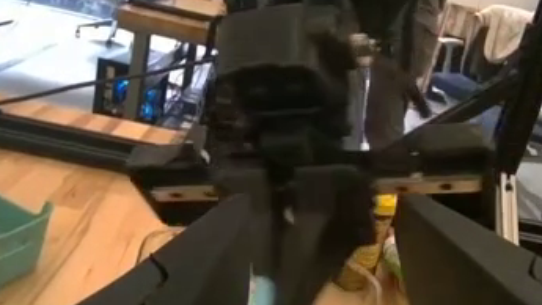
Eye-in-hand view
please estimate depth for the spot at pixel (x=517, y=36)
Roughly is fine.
352 cm
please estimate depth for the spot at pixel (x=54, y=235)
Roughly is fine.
53 cm
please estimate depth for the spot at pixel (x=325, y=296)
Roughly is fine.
52 cm
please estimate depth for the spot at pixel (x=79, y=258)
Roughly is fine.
50 cm
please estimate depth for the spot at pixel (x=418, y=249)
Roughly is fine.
9 cm
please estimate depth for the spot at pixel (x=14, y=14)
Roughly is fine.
445 cm
